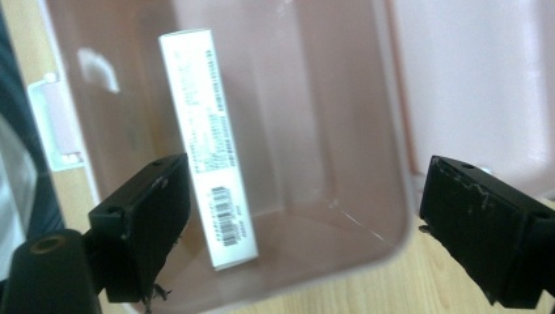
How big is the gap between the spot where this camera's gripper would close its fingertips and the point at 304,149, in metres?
0.160

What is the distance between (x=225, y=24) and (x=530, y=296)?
258 mm

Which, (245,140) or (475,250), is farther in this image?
(245,140)

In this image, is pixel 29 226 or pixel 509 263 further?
pixel 29 226

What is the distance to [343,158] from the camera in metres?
0.253

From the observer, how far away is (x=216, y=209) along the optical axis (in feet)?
0.554

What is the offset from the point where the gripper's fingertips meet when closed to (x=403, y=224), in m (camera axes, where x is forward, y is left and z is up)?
(0.049, -0.063, -0.032)

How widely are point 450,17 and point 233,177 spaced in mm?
203

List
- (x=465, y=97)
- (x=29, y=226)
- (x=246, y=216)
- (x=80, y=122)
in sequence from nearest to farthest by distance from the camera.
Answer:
(x=80, y=122) < (x=246, y=216) < (x=465, y=97) < (x=29, y=226)

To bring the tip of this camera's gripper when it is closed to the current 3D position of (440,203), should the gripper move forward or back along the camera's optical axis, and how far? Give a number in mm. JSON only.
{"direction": "back", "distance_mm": 27}

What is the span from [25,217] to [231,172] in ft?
0.751

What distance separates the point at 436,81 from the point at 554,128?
9.9cm

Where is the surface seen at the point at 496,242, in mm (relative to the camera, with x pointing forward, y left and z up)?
(67, -52, -20)

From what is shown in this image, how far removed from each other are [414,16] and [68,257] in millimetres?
245

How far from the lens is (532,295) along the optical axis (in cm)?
6.5

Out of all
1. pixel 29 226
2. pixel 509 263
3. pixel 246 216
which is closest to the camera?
pixel 509 263

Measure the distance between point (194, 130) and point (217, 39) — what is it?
12.2 cm

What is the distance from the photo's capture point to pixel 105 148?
0.148m

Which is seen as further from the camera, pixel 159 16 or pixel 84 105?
pixel 159 16

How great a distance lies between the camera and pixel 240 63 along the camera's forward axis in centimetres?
25.4

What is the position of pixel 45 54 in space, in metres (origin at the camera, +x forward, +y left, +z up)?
(0.232, 0.190, 0.084)

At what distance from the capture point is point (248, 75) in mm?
256

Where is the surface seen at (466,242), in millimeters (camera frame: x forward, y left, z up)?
(76, -51, -23)

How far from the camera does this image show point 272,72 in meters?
0.260

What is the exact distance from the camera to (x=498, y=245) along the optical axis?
67mm

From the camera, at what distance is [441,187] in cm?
8.4

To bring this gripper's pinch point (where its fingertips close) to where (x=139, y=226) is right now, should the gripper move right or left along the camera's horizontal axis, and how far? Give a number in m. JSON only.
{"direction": "left", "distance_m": 0.041}
